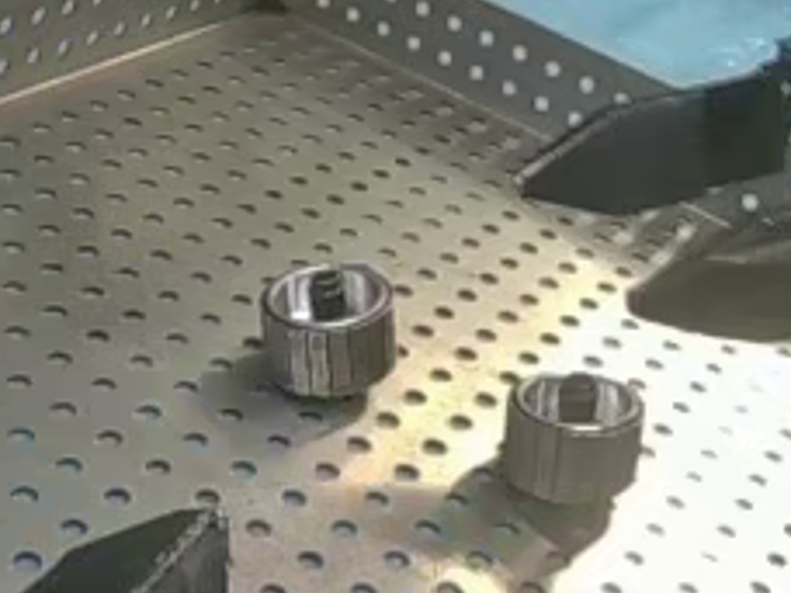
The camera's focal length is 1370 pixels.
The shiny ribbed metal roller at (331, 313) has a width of 0.032 metres.
